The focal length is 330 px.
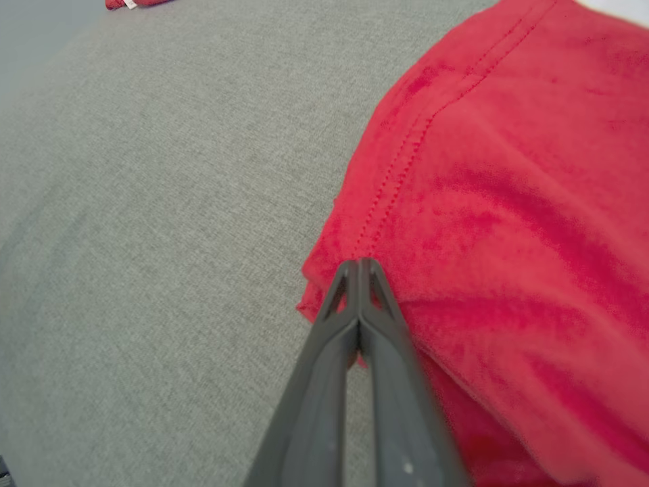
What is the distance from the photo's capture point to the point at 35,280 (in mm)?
204

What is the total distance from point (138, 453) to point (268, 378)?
65 millimetres

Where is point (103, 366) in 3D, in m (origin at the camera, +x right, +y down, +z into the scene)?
(-0.105, 0.058, 0.163)

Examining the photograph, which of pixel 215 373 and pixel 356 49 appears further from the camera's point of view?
pixel 356 49

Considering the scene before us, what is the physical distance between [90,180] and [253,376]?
0.18 meters

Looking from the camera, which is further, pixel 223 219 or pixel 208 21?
pixel 208 21

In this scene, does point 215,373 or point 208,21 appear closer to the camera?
point 215,373

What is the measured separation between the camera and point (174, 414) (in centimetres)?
14.0

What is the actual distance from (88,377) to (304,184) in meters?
0.14

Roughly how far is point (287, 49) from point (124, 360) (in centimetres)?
21.0

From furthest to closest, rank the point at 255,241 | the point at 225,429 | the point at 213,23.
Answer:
the point at 213,23 → the point at 255,241 → the point at 225,429

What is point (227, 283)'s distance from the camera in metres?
0.15

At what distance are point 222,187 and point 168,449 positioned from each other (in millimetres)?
121

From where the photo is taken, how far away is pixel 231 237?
0.543ft

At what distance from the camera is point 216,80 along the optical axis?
230 millimetres

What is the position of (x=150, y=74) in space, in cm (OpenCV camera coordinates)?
(-13.4, -13.1, 26.2)

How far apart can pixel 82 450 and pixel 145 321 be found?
6.1cm

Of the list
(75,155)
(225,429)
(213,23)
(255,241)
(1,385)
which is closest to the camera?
(225,429)

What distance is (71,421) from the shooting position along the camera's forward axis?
15.8cm

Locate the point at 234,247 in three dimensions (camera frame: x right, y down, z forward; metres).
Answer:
(-0.043, 0.002, 0.163)

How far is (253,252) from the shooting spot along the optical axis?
15.8cm

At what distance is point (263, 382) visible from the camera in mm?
132

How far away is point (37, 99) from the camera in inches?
12.24
